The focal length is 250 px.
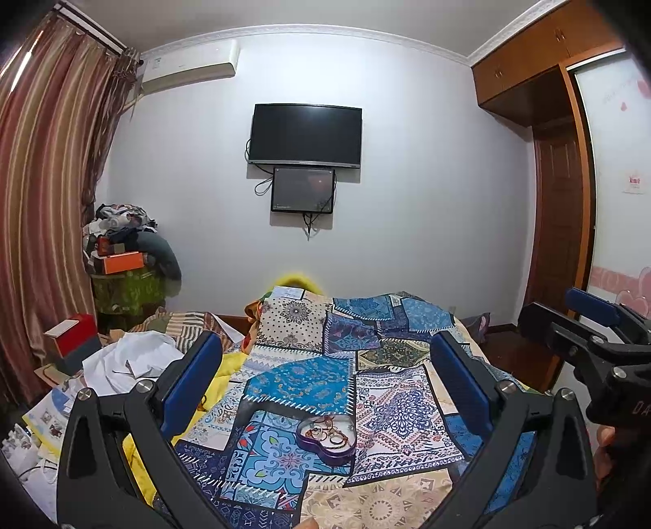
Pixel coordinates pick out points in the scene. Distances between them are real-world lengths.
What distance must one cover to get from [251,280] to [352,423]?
57.52 inches

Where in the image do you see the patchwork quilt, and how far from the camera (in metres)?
(387, 407), 0.416 metres

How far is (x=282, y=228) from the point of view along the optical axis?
164.6 centimetres

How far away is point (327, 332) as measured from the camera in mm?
836

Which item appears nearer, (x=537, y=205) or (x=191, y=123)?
(x=191, y=123)

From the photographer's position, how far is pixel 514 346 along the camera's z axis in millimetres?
1670

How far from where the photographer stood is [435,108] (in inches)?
60.96

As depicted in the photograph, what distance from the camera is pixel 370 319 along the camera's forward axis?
0.96 m

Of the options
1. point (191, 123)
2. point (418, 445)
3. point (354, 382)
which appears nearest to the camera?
point (418, 445)

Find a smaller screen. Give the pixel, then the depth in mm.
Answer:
(303,189), 1533 mm

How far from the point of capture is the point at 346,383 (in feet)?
1.66

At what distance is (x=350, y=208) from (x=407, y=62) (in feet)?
4.45

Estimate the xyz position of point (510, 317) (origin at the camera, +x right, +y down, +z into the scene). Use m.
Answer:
(1.826, 0.548, 1.939)

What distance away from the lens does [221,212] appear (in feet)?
5.23

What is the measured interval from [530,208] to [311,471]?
2579 mm

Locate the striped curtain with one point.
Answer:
(49, 183)

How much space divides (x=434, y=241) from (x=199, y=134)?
1908mm

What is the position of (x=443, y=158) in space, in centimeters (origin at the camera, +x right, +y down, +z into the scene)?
(88.1, -78.2, 162.3)

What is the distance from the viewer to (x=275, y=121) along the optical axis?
1.44 meters

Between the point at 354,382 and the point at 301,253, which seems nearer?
the point at 354,382
